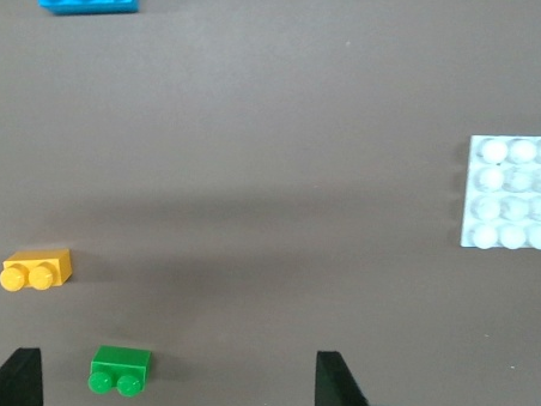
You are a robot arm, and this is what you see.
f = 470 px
length the yellow block please
7.3 cm.
What's the actual width across the green brick?
6.3 cm.
Please determine how far apart the green brick @ (120, 368) and the yellow block @ (35, 268) are.
14.8 cm.
